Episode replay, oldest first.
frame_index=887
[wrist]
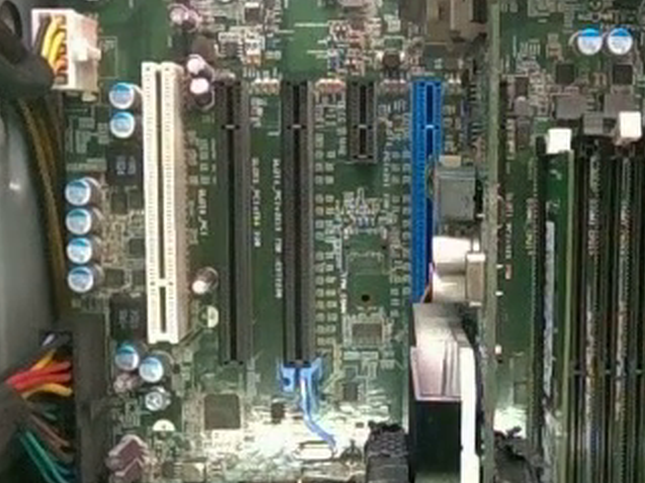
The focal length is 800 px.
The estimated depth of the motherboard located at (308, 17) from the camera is 25.1 centimetres.
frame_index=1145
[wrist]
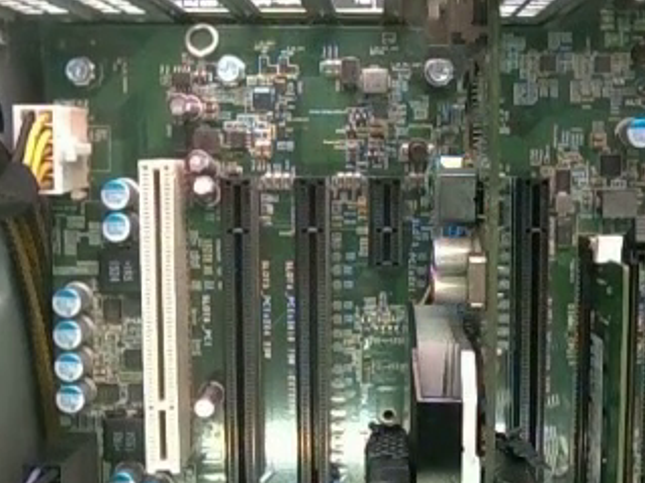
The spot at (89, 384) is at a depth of 23.5 centimetres.
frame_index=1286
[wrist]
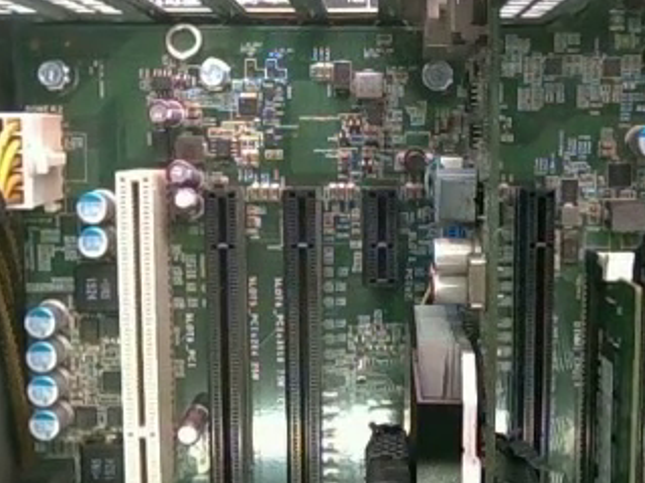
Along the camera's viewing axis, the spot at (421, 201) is 21.1 centimetres out.
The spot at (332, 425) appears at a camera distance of 22.1 centimetres.
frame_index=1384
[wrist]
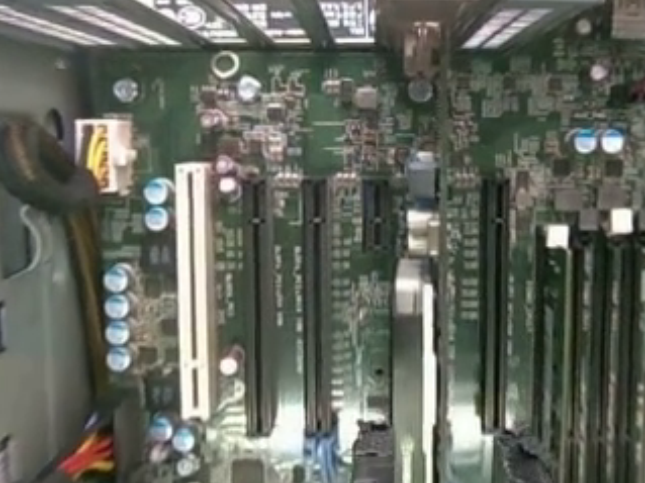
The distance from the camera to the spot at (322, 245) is 27.9 centimetres.
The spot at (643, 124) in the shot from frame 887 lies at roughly 23.0 centimetres from the camera.
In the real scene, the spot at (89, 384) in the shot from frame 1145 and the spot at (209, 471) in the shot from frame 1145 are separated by 4.2 centimetres, point to point.
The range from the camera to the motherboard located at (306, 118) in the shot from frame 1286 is 21.1 centimetres.
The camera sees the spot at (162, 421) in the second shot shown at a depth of 22.6 centimetres.
